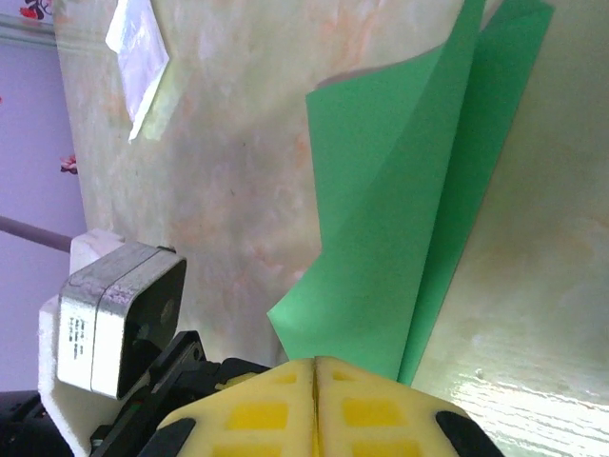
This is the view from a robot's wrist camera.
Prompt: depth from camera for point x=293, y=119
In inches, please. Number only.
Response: 6.5

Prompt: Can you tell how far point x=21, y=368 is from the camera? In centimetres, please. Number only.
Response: 58.0

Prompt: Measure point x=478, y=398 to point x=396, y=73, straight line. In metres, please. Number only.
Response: 0.107

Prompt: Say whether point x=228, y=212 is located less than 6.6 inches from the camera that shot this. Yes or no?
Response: No

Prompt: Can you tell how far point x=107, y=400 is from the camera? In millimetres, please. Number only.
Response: 150

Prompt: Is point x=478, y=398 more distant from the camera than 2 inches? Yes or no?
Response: Yes

